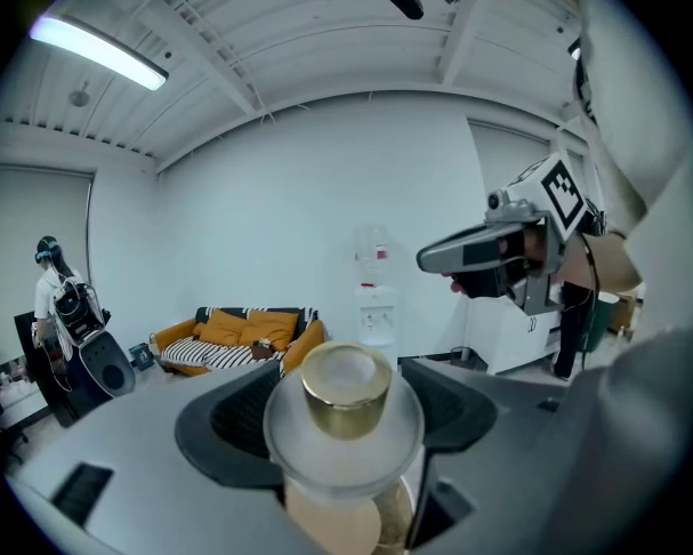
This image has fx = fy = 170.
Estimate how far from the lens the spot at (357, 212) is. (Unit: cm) 150 cm
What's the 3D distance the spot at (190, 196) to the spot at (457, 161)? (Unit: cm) 319 cm
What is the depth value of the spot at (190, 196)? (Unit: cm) 170 cm
